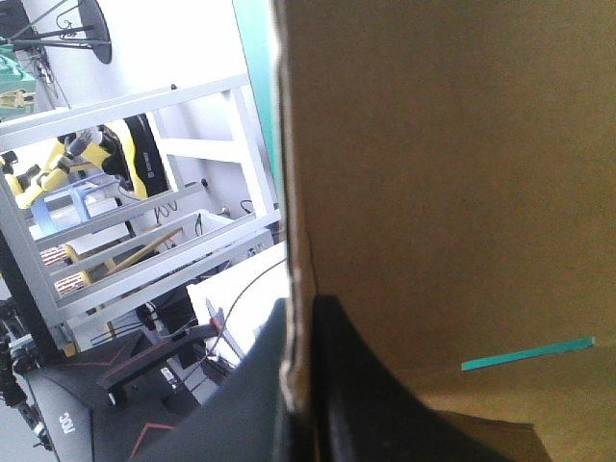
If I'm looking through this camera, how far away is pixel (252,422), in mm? The camera sees pixel (252,422) at a depth of 67 mm.
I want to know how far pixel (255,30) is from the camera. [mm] The camera sees pixel (255,30) at a depth of 404 mm.
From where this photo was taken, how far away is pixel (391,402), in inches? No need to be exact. Seen from the camera, pixel (391,402) lies at a depth of 3 in.
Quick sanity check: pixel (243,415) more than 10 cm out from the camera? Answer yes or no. No.
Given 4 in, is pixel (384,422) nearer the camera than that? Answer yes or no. Yes.
